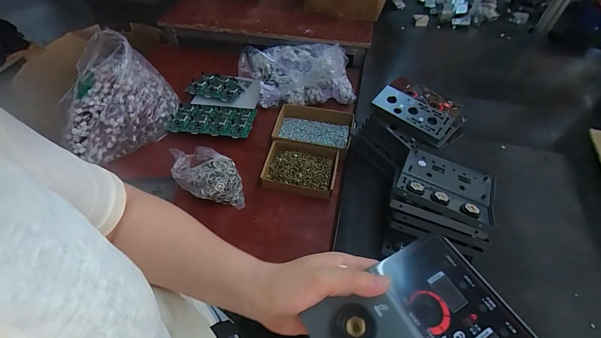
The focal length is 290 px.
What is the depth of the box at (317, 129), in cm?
82.2
